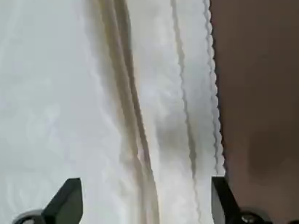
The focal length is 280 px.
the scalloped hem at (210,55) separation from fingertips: 0.081 m
